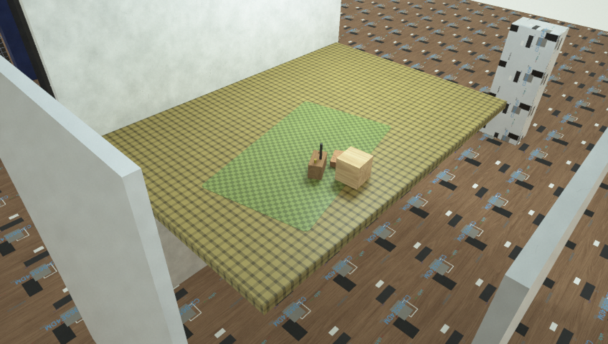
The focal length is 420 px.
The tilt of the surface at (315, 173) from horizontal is 90 deg.
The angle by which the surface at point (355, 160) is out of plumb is 90 deg.
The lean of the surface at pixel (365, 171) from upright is 0 deg.
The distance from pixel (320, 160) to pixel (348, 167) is 8.0 cm.
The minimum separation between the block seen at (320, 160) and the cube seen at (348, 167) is 3.0 cm.
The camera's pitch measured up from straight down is 52 deg.
